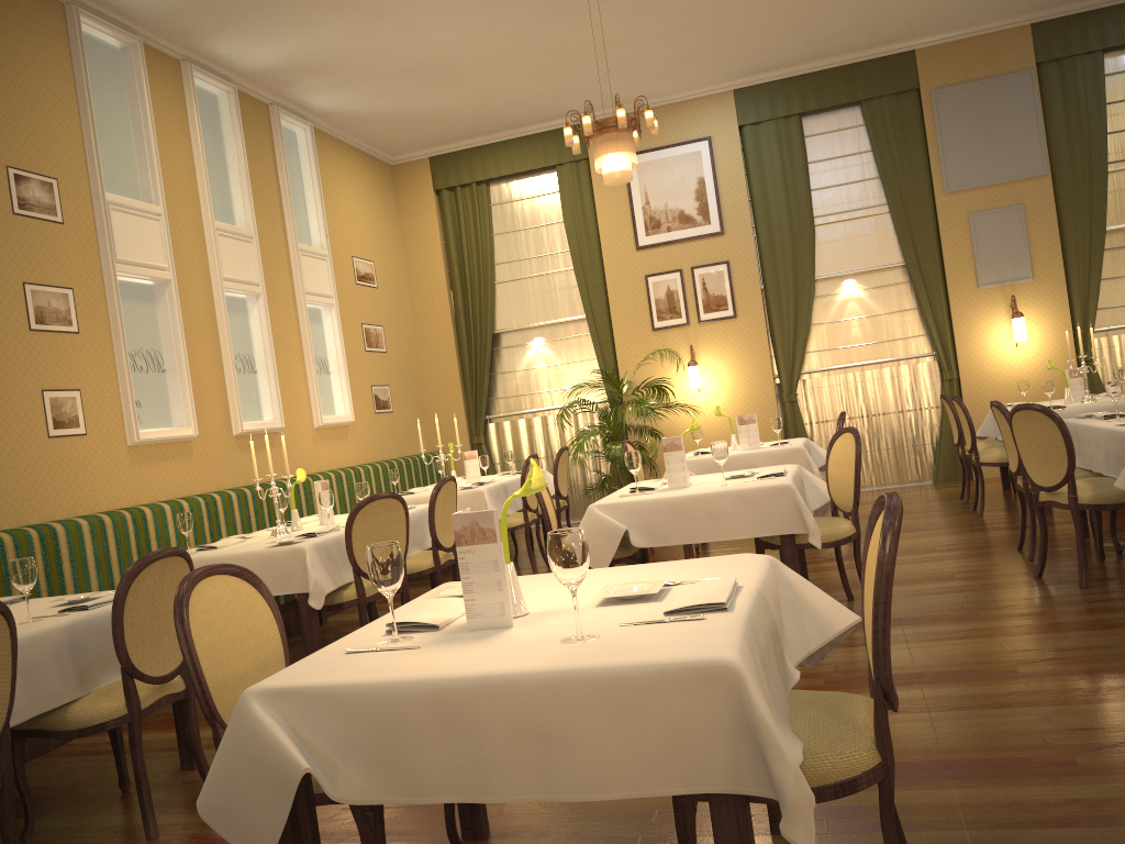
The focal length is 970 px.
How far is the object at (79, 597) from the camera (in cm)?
388.0
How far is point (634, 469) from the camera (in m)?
5.160
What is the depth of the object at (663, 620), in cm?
207.8
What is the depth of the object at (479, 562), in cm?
230.0
